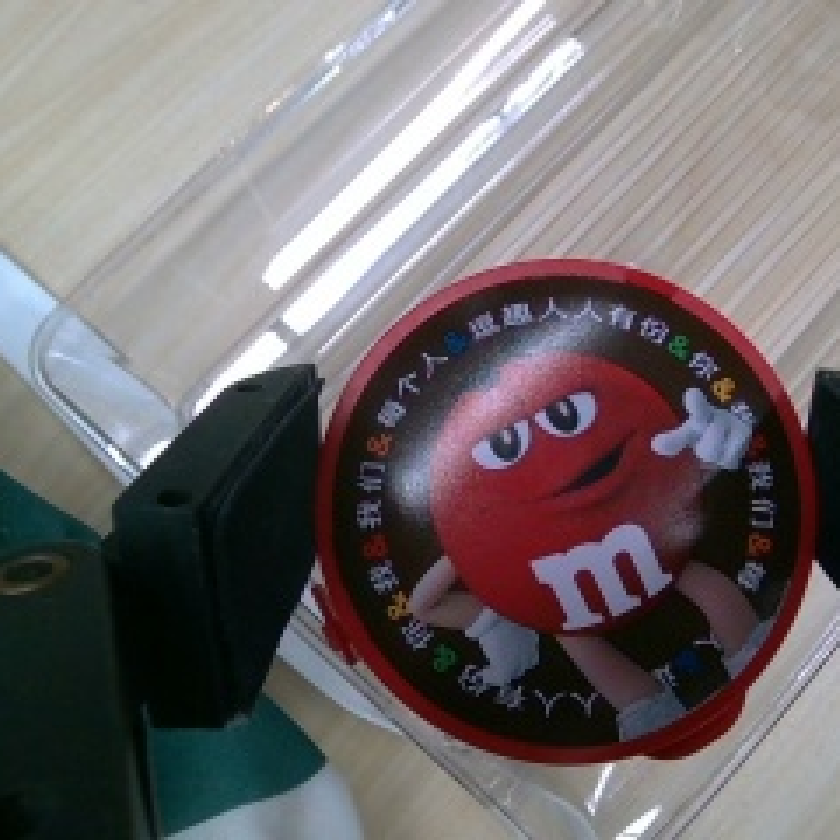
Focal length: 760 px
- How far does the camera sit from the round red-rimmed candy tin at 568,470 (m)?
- 0.096 m
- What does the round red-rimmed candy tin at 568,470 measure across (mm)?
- 63 mm
